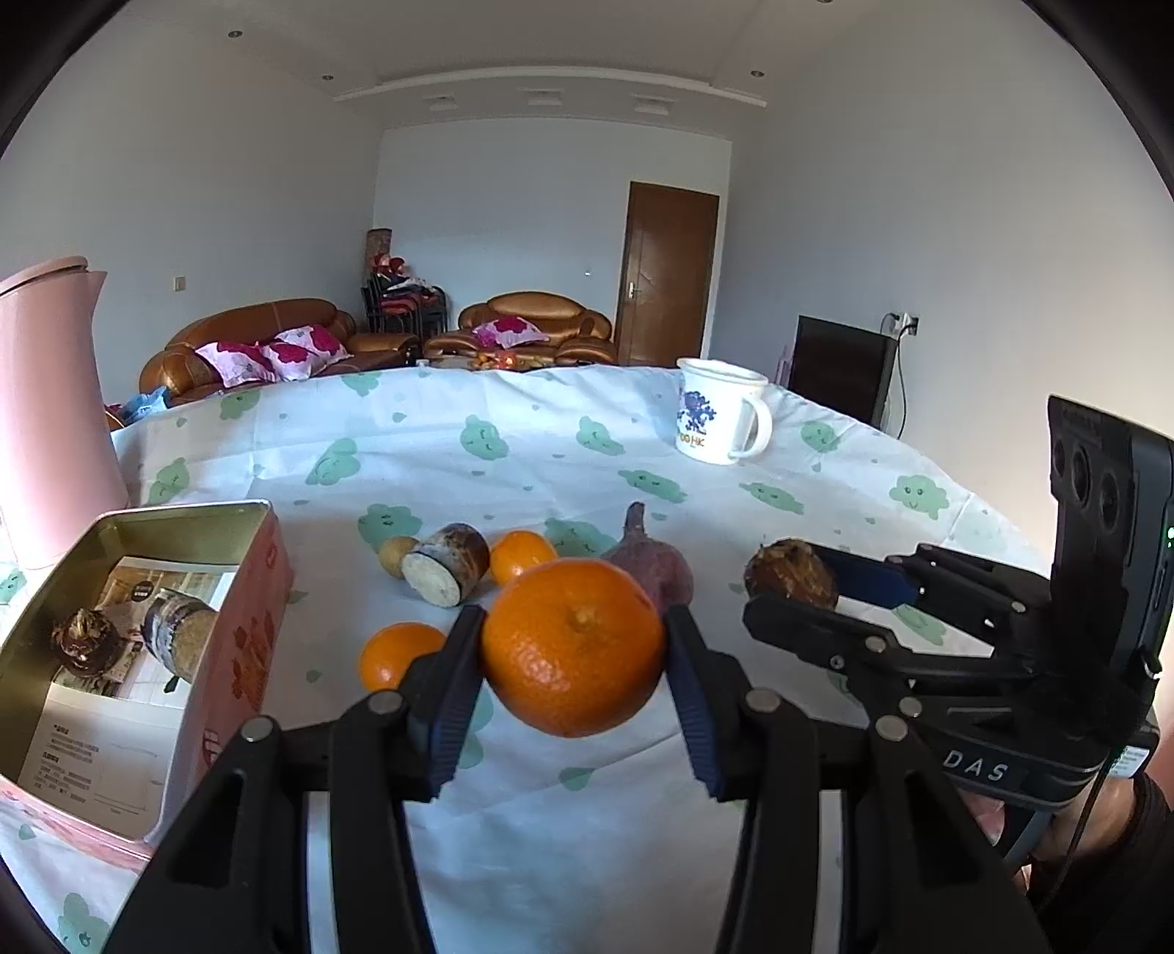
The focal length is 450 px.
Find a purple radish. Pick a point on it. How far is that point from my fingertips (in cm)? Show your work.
Where the fingertips would meet: at (573, 619), depth ≈ 13.1 cm
Purple radish: at (654, 564), depth ≈ 20.0 cm
Ahead = object depth - fingertip depth = 20.0 - 13.1 = 6.9 cm
Right of the fingertips ≈ 3.6 cm
Down from the fingertips ≈ -0.6 cm
Straight-line distance = √(ahead² + right² + down²) = √(6.9² + 3.6² + (-0.6)²) = 7.8 cm
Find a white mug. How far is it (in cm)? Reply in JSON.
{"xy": [719, 412], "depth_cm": 42.4}
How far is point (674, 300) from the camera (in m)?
4.042
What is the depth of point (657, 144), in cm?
330.3
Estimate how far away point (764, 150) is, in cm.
249.9
